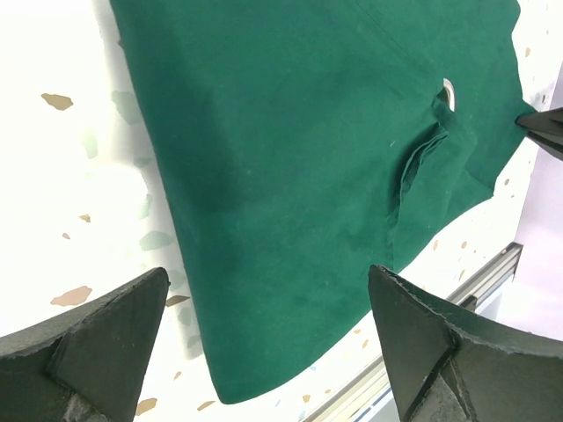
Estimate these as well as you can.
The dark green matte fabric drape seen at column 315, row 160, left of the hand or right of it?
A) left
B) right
B
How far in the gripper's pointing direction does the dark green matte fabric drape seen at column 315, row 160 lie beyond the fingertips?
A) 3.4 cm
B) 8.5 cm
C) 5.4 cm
B
